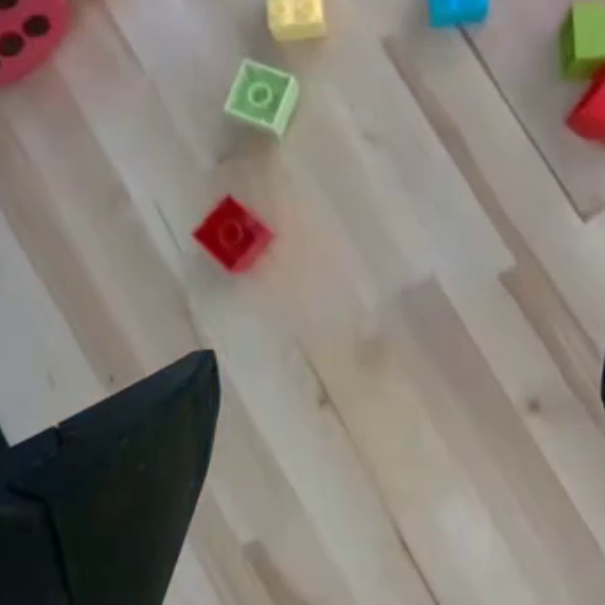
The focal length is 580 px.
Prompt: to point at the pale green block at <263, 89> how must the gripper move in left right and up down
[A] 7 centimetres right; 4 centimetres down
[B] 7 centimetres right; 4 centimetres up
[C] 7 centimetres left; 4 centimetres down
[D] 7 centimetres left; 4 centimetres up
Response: D

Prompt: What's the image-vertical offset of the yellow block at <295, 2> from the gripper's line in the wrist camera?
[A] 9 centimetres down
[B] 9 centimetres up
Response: B

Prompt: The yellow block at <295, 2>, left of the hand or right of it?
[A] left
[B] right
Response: A

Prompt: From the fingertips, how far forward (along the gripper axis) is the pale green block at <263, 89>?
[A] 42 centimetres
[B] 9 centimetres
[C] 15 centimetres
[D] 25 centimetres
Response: D

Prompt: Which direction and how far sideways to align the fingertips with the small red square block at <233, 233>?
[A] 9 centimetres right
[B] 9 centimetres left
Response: B

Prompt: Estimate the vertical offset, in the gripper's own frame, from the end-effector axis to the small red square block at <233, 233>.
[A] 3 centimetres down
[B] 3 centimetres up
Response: A

